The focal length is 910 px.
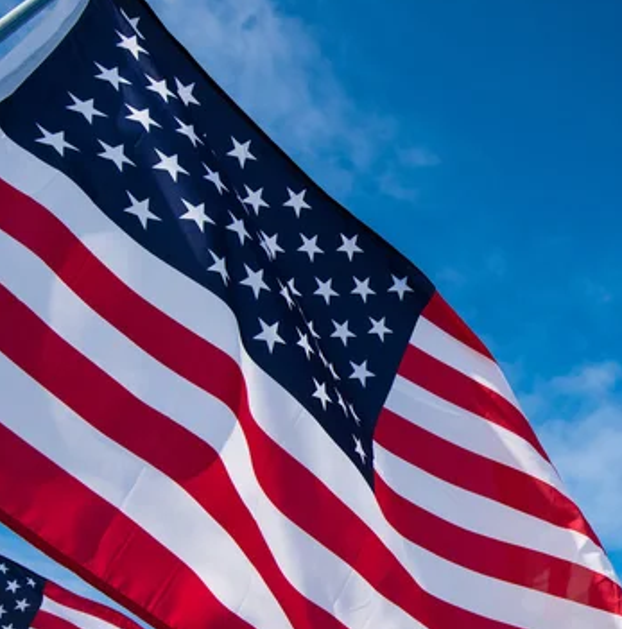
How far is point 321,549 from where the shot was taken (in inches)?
213

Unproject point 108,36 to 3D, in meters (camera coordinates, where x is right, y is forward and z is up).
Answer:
(-1.24, 5.67, 1.68)

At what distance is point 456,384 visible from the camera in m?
7.16

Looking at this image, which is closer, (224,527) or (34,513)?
(34,513)

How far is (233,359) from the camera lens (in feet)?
17.8

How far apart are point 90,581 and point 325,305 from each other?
9.73 ft

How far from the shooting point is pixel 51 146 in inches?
200

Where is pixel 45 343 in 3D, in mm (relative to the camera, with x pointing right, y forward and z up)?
(-1342, 4556, -143)

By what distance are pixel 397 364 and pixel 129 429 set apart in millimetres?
2745

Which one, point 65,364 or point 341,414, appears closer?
point 65,364

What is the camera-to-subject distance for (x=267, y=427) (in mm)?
5482

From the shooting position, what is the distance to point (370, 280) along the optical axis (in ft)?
22.8

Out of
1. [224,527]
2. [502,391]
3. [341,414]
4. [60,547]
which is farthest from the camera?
[502,391]

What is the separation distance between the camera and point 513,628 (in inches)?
245

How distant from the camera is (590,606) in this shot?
649 centimetres

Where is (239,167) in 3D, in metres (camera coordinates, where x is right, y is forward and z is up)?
(-0.49, 6.28, 0.99)

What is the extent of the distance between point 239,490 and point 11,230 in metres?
1.87

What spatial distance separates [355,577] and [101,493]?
74.7 inches

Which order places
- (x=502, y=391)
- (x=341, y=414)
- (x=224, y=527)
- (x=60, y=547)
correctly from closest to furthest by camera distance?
(x=60, y=547)
(x=224, y=527)
(x=341, y=414)
(x=502, y=391)

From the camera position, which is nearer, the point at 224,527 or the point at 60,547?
the point at 60,547

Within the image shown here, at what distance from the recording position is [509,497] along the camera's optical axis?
22.3 feet

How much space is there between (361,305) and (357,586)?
218 centimetres

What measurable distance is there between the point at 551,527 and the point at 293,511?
2371mm
